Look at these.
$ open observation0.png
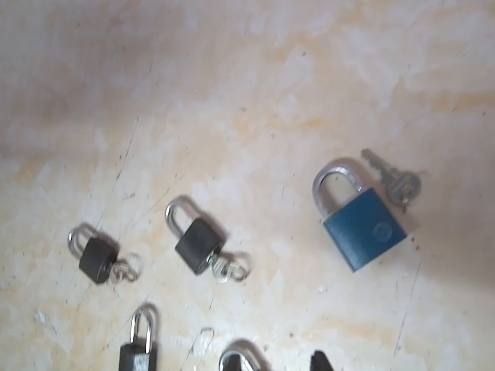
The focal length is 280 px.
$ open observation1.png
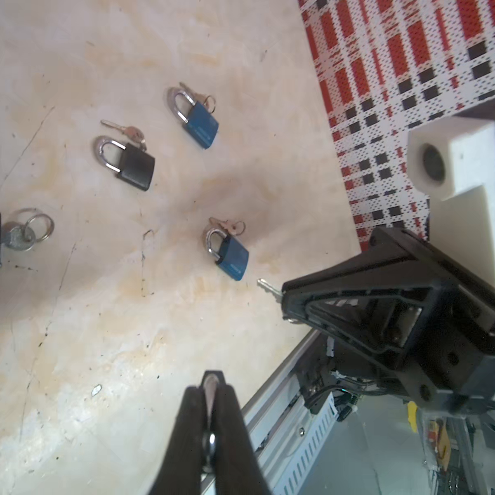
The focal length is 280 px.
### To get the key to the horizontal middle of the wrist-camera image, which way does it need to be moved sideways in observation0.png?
Left.

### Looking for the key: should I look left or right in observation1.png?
Left.

